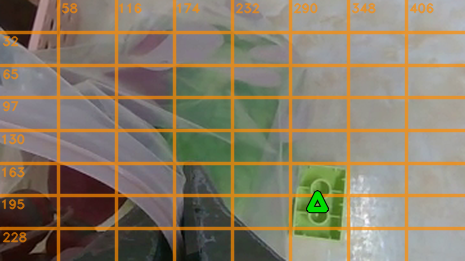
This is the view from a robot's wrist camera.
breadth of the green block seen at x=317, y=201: 3.2 centimeters
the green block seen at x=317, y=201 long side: 4.8 centimeters
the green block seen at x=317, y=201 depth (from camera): 36.5 centimeters
